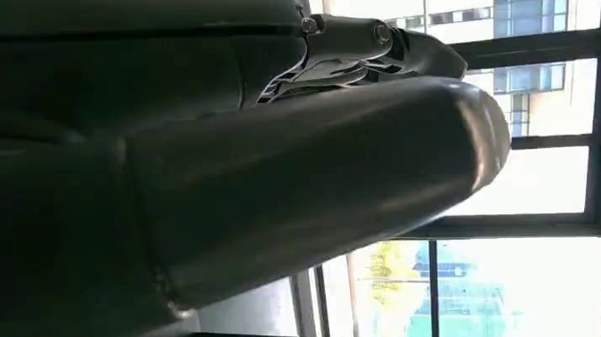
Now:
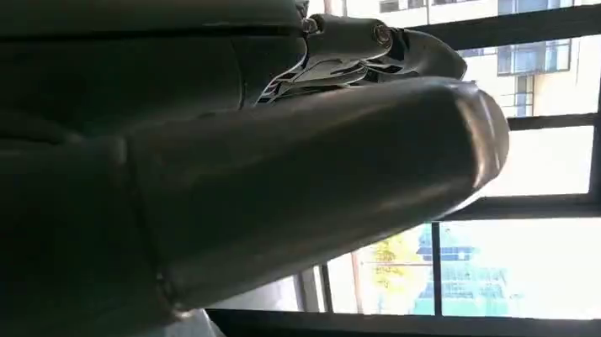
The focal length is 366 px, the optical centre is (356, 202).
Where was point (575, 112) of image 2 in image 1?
[569, 133]
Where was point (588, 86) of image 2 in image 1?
[583, 106]
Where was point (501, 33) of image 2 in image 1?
[496, 55]
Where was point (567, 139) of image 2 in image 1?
[562, 158]
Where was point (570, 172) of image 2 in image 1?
[565, 191]
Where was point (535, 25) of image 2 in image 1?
[531, 48]
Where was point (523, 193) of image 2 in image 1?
[519, 211]
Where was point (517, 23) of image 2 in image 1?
[512, 46]
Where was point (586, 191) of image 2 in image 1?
[582, 210]
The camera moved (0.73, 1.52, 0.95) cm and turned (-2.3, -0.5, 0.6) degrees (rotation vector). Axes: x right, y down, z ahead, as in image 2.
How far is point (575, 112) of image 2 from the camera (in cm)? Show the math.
In image 1: (569, 133)
Lens distortion: small
With the camera's turn undone = (569, 133) rotated by (2.3, 0.5, -0.6) degrees = (574, 115)
Disparity in y = 115 - 112 = 3 px, too small to triangulate
Estimated depth: about 235.6 cm
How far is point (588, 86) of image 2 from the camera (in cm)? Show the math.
In image 1: (583, 106)
Lens distortion: small
With the camera's turn undone = (583, 106) rotated by (2.3, 0.5, -0.6) degrees = (589, 87)
Disparity in x = 589 - 588 = 1 px, too small to triangulate
Estimated depth: about 229.8 cm
